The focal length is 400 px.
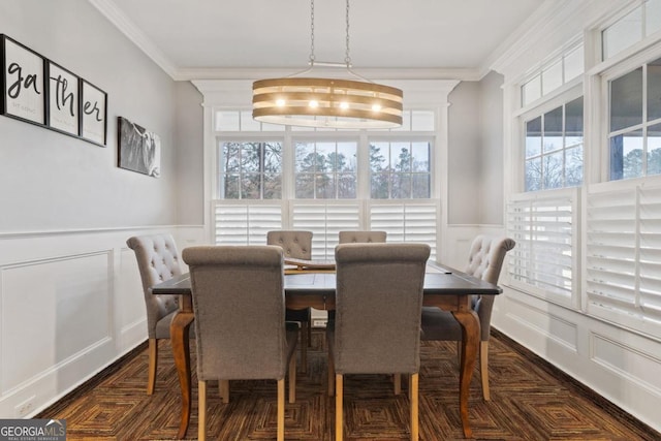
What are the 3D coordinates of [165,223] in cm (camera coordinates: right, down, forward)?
(-171, 3, 416)

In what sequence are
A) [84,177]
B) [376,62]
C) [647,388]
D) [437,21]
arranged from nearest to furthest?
[647,388] < [84,177] < [437,21] < [376,62]

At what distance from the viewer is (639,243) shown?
214 cm

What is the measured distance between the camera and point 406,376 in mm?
2744

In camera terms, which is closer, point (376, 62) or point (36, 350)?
point (36, 350)

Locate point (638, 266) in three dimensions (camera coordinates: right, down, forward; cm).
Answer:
(166, 25, 216)

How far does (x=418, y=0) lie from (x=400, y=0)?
0.45ft

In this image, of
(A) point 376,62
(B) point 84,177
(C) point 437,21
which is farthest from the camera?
(A) point 376,62

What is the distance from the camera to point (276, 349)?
6.21ft

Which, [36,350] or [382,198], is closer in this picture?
[36,350]

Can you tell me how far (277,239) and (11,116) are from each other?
1.98 m

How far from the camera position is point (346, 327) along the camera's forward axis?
1911 mm

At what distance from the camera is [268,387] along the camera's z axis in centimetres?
263

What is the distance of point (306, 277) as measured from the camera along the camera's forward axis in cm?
242

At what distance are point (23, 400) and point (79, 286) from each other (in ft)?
2.38

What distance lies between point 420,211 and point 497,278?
207cm

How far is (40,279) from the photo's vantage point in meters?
2.29

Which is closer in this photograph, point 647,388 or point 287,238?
point 647,388

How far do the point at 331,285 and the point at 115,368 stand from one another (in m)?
1.96

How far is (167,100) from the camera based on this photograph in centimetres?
423

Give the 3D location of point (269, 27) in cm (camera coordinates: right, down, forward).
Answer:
(-52, -162, 337)

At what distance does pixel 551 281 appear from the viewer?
3.02 m

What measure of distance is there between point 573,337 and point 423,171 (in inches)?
91.6
